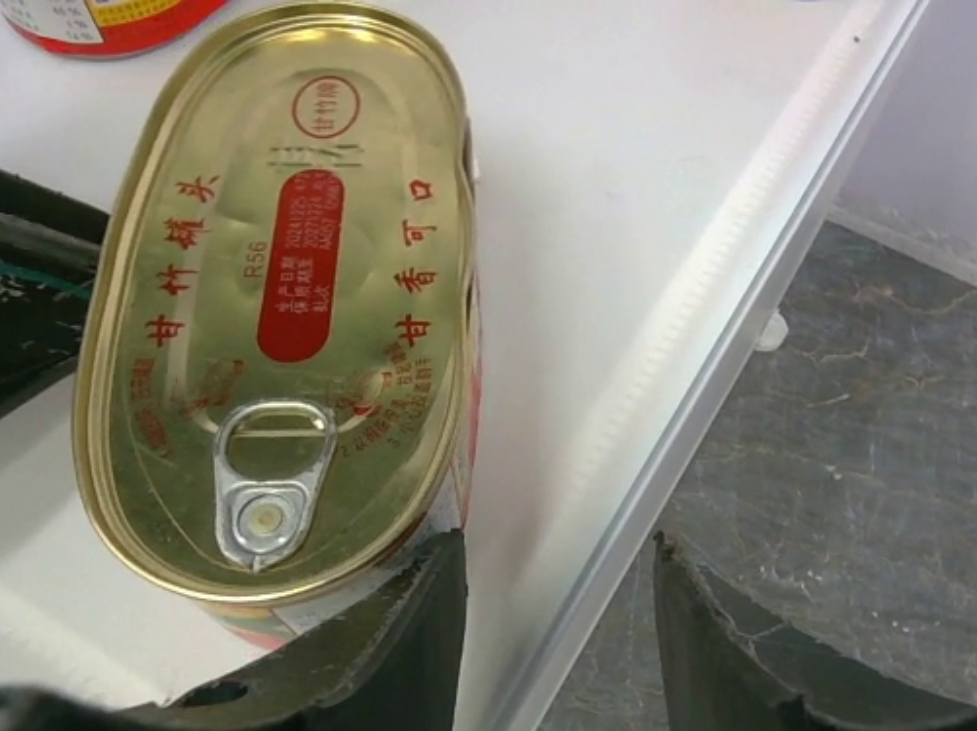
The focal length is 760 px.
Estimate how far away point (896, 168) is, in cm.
56.0
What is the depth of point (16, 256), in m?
0.14
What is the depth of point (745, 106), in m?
0.23
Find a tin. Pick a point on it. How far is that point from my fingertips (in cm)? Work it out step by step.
Where the fingertips would meet: at (557, 556), depth ≈ 14.9 cm
Tin: at (279, 365), depth ≈ 13.7 cm
Ahead = object depth - fingertip depth = 13.7 - 14.9 = -1.2 cm
Right of the fingertips ≈ -5.0 cm
Down from the fingertips ≈ -3.6 cm
Total distance = sqrt(ahead^2 + right^2 + down^2) = sqrt((-1.2)^2 + (-5.0)^2 + (-3.6)^2) = 6.3 cm
